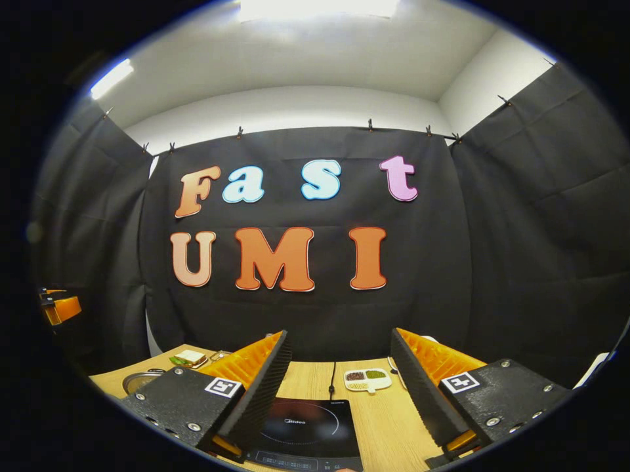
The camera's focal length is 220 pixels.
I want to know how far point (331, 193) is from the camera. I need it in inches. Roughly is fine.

38 in

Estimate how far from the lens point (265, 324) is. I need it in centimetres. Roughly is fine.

86 cm

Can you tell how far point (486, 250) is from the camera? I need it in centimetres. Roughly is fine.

74 cm

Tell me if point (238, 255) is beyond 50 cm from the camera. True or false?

true

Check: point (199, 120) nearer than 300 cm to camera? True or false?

true

